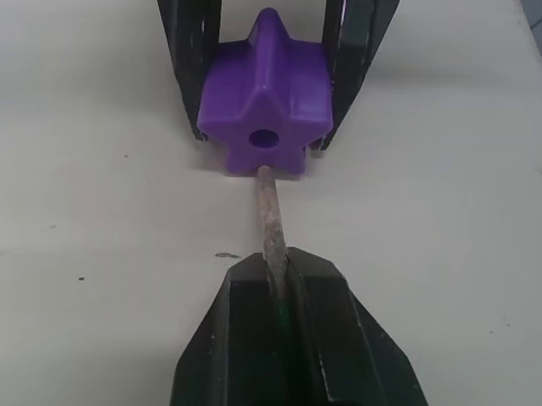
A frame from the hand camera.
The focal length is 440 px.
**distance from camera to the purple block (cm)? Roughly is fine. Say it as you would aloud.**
Ten centimetres

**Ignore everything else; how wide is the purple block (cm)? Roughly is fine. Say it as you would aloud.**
Three centimetres

